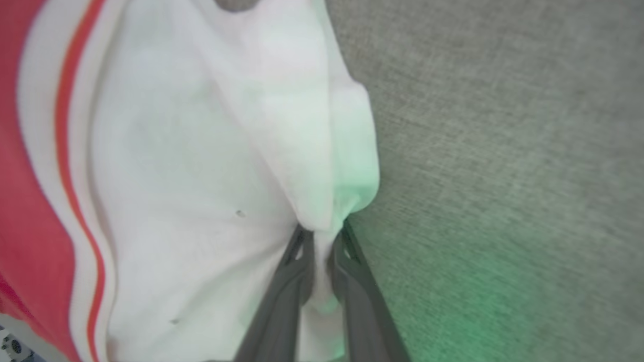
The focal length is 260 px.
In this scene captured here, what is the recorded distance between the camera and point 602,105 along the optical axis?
6.2 cm

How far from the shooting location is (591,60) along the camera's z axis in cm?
6.1

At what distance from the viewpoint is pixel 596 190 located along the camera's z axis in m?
0.07

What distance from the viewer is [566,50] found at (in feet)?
0.20

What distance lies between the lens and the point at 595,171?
2.54 inches
